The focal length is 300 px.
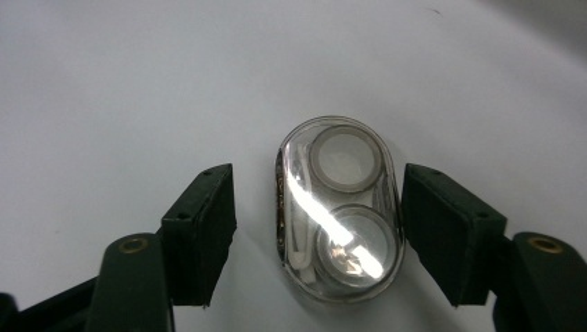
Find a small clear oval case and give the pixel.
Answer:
(339, 208)

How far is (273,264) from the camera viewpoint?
10.8 cm

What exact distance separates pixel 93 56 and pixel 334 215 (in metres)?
0.142

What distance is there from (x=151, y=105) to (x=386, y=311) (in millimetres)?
127

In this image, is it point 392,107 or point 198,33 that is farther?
point 198,33

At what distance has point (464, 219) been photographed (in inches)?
2.54

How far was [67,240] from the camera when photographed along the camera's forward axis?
114mm

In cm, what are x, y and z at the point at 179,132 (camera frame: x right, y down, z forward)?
(-4.9, -1.5, 13.0)

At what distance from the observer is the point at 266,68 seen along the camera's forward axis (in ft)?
0.462

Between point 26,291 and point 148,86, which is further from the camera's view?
point 148,86

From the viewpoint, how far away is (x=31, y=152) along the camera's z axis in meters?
0.128

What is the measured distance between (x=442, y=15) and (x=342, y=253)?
0.427ft

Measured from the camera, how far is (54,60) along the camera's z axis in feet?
0.485

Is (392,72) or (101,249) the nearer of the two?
(101,249)

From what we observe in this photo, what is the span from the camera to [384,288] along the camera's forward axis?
0.312 feet

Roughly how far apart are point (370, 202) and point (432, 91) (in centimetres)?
6.6

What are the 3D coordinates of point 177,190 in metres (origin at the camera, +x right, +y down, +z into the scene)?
(-0.046, 0.010, 0.120)

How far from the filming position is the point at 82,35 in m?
0.154
